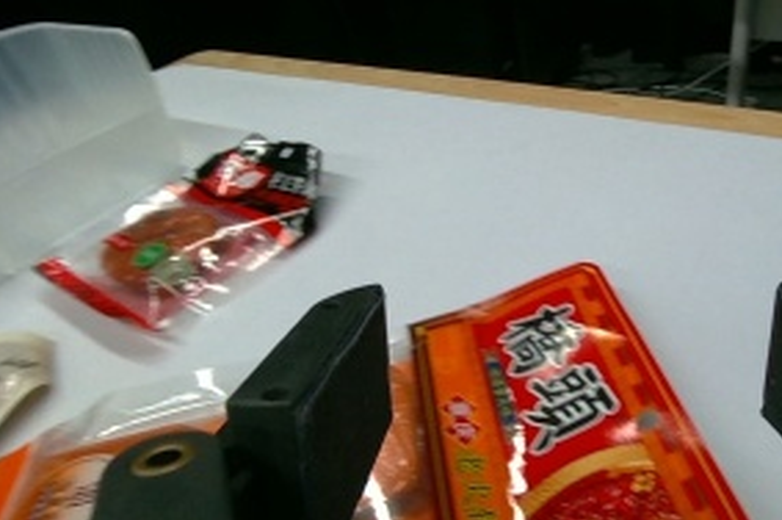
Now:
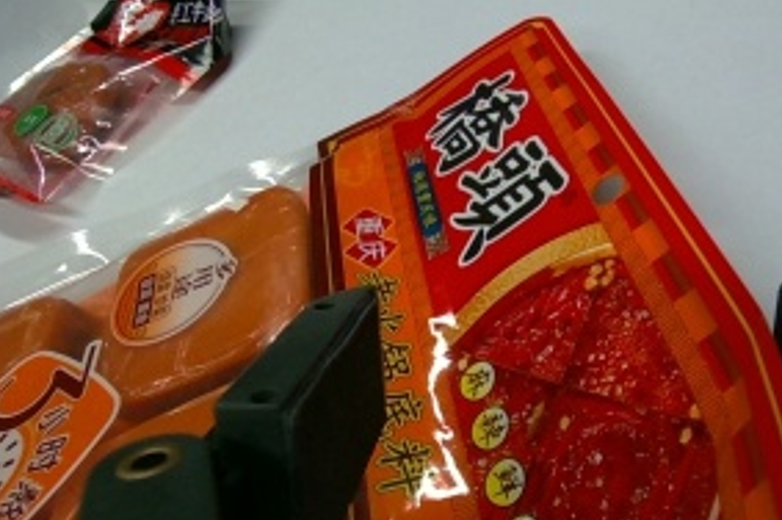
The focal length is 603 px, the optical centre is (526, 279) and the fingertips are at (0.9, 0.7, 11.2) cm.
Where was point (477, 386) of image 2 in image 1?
out of view
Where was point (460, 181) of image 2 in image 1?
[529, 384]
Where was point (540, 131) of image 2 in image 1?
[594, 360]
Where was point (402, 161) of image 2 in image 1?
[480, 357]
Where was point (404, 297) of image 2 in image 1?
[490, 472]
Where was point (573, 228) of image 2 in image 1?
[622, 443]
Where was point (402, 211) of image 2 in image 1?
[483, 400]
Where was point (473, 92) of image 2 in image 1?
[539, 314]
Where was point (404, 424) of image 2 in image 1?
out of view
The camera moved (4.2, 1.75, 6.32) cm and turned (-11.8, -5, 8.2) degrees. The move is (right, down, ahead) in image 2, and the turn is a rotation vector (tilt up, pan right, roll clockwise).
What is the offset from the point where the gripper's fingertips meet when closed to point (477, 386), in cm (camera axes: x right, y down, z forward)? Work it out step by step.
Same point in image 1: out of view, so can't triangulate
Estimated depth ≈ 12.4 cm
Right of the camera = (x - centre x) * depth / focal length = (477 - 526) * 12.4 / 603 = -1.0 cm
Down from the camera = (y - centre y) * depth / focal length = (386 - 279) * 12.4 / 603 = 2.2 cm
From the fingertips = (right, down, depth) - fingertips = (-1.0, 2.2, 12.4) - (0.9, 0.7, 11.2) = (-1.9, 1.5, 1.2) cm
Between the fingers? no
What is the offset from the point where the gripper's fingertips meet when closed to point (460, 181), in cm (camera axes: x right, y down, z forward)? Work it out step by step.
Same point in image 1: (529, 384)
Lens distortion: small
Corrected for the turn = (529, 384) rotated by (11.8, 5, -8.2) degrees = (587, 254)
Parallax in x = 587 - 460 = 127 px
Pixels from centre = 587 - 526 = 61 px
Depth = (focal length * move right - pixels from centre * move ahead) / parallax = (603 * 4.2 - 61 * 6.32) / 127 = (2532.6 - 385.52) / 127 = 2147.08 / 127 = 16.9 cm
Right of the camera = (x - centre x) * depth / focal length = (460 - 526) * 16.9 / 603 = -1.8 cm
Down from the camera = (y - centre y) * depth / focal length = (181 - 279) * 16.9 / 603 = -2.7 cm
From the fingertips = (right, down, depth) - fingertips = (-1.8, -2.7, 16.9) - (0.9, 0.7, 11.2) = (-2.7, -3.4, 5.7) cm
Between the fingers? no
